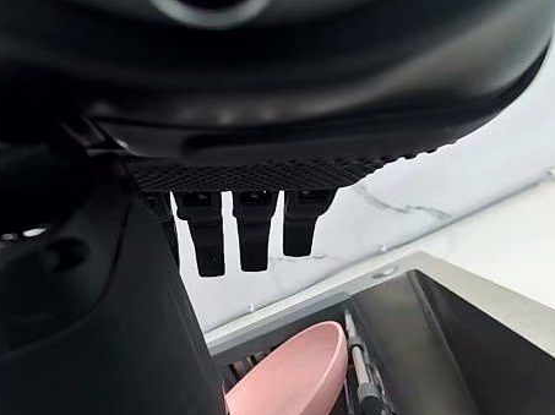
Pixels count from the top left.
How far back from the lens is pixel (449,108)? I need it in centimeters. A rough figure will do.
Around 7 cm.

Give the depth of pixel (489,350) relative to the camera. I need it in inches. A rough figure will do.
Roughly 9 in from the viewpoint.

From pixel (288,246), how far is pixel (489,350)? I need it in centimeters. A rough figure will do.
Close to 15 cm.

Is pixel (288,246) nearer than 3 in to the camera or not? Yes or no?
No

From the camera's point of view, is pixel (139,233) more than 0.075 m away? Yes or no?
No

